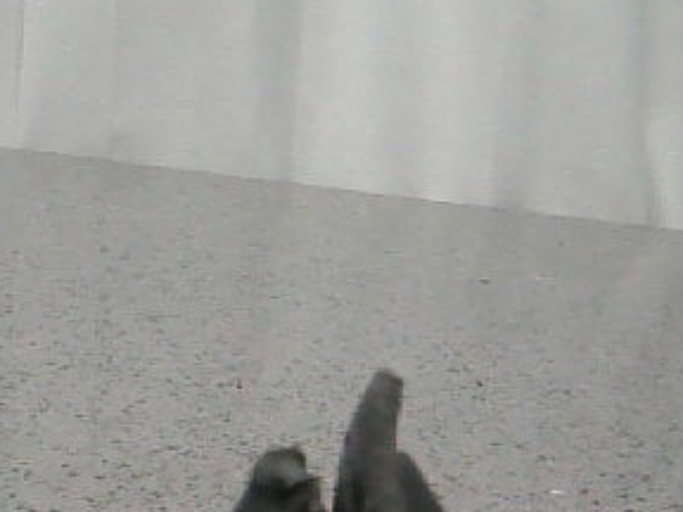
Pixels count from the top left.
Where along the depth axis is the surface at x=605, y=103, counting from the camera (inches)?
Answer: Maybe 30.9 inches.
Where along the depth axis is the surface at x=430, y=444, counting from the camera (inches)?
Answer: Maybe 16.4 inches.
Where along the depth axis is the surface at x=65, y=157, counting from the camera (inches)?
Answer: Maybe 31.5 inches.
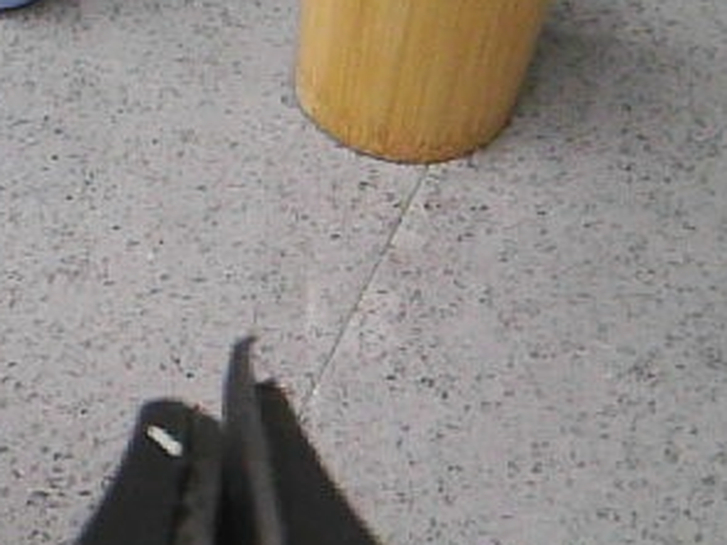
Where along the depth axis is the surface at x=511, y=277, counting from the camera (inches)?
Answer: Maybe 15.6 inches.
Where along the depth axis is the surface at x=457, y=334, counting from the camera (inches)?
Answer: Maybe 15.0 inches.
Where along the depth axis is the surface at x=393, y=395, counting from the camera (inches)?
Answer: Maybe 14.4 inches.
